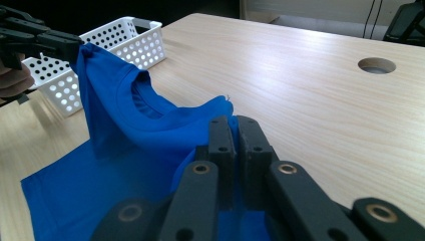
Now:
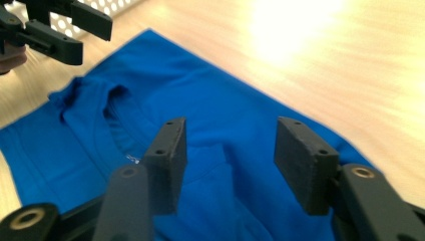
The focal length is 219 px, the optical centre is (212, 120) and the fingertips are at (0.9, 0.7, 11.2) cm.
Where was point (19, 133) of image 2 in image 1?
[41, 181]
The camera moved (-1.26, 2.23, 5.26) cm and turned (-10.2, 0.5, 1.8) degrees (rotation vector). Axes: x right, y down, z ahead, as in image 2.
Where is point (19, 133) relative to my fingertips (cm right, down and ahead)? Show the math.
Match in image 1: (41, 181)
Lens distortion: small
Without the rotation = (41, 181) rotated by (10.2, -0.5, -1.8) degrees = (45, 146)
Shift in x = 45 - 19 = 26 px
Pixels from centre = 45 - 212 = -167 px
Depth = (focal length * move right - pixels from centre * move ahead) / shift = (219 * (-1.26) - (-167) * 5.26) / 26 = (-275.94 - (-878.42)) / 26 = 602.48 / 26 = 23.2 cm
Right of the camera ≈ -20.7 cm
Down from the camera ≈ 1.4 cm
From the fingertips = (right, down, depth) - fingertips = (-20.7, 1.4, 23.2) - (0.9, 0.7, 11.2) = (-21.6, 0.7, 12.0) cm
Would the fingertips close on that exact spot? no
